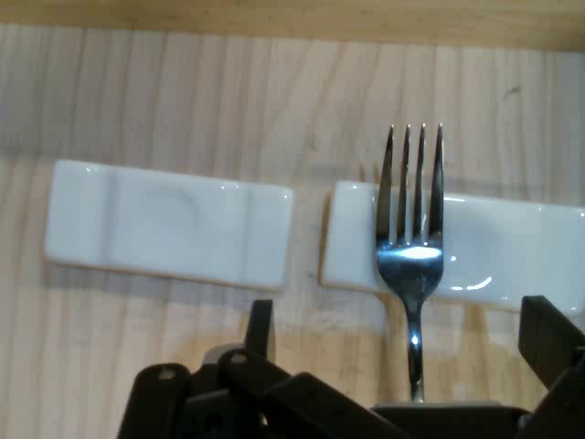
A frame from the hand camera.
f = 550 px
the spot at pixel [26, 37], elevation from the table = 0in.
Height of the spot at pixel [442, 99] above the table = 0in.
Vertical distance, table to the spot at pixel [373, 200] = 1in.
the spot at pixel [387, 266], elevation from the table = 1in.
